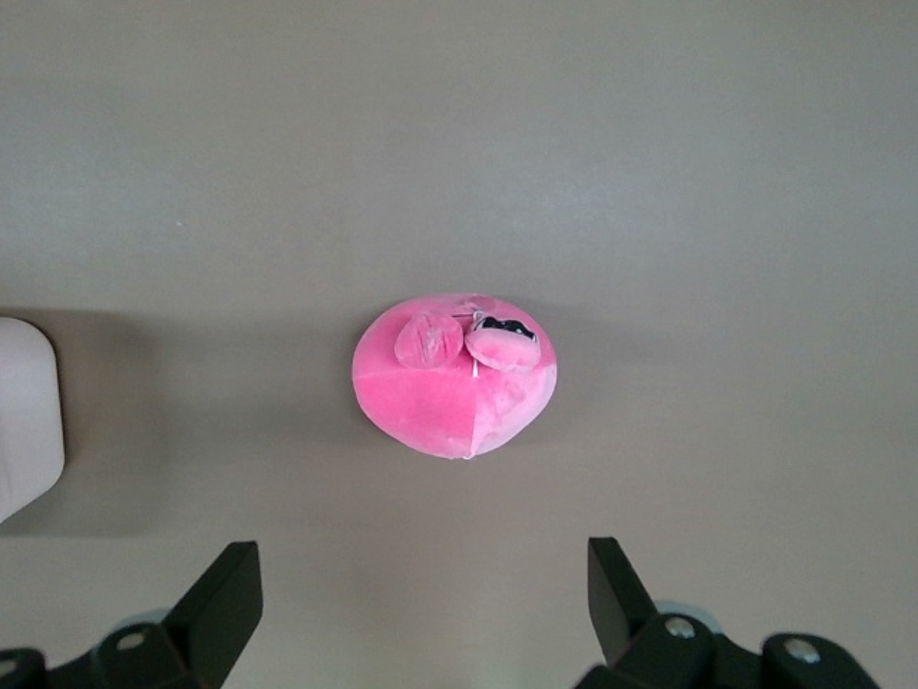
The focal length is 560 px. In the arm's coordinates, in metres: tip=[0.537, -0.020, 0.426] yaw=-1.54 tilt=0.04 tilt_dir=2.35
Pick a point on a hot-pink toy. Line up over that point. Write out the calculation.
Hot-pink toy: at (453, 372)
Spot straight below the gripper: (458, 360)
Offset right in the image ≈ -0.004 m
Offset up in the image ≈ -0.012 m
Image right, in the arm's axes = (cos(yaw), sin(yaw)) = (cos(-1.54), sin(-1.54)) = (0.031, -1.000)
Image up, in the arm's axes = (-sin(yaw), cos(yaw)) = (1.000, 0.031)
Move = offset right × image right + offset up × image up = -0.004 × (0.031, -1.000) + (-0.012) × (1.000, 0.031) = (-0.012, 0.004) m
Goal = tip + move = (0.537, -0.020) + (-0.012, 0.004) = (0.525, -0.016) m
Length of the move = √((-0.012)² + 0.004²) = 0.013 m
Lined up already (within 0.02 m)? 0.013 < 0.02, so yes
